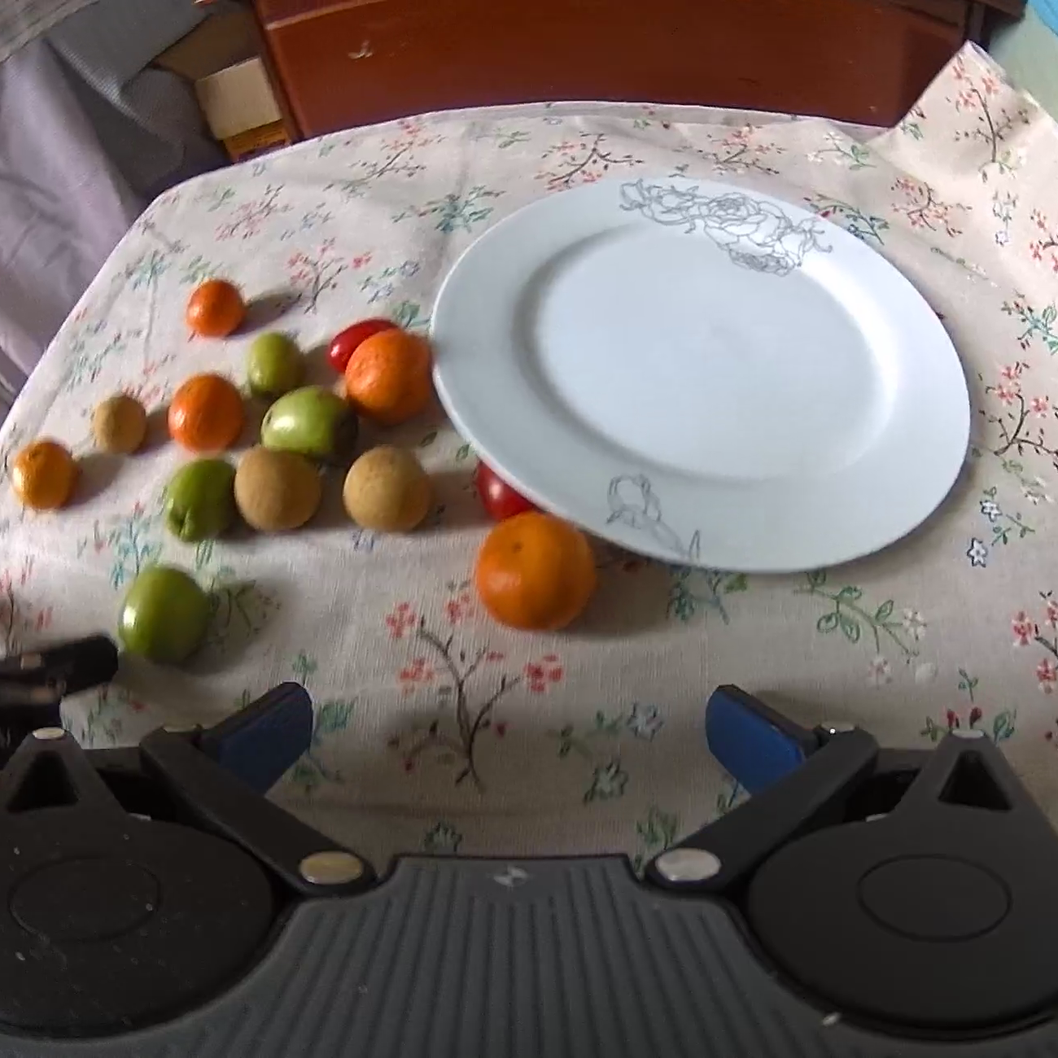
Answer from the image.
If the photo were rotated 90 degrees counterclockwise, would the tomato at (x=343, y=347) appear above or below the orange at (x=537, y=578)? Below
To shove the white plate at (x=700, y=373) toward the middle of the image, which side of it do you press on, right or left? Right
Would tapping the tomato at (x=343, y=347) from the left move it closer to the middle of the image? Yes
